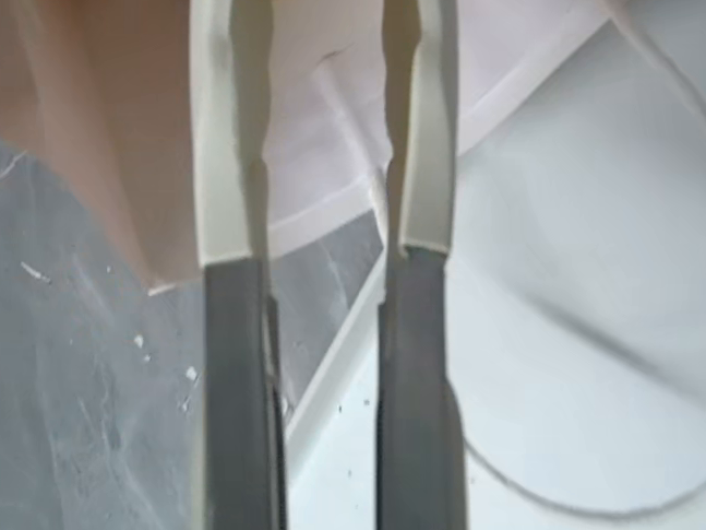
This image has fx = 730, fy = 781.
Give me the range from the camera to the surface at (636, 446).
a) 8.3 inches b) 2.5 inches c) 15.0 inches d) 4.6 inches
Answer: a
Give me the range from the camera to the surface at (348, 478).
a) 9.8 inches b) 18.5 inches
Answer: a
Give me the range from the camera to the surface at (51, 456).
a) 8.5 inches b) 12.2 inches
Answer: b
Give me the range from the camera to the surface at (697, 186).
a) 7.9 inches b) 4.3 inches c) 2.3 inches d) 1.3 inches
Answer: a
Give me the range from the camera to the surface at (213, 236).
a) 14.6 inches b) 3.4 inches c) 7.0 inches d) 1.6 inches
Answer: b
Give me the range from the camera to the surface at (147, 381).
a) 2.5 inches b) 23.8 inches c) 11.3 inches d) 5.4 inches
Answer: c
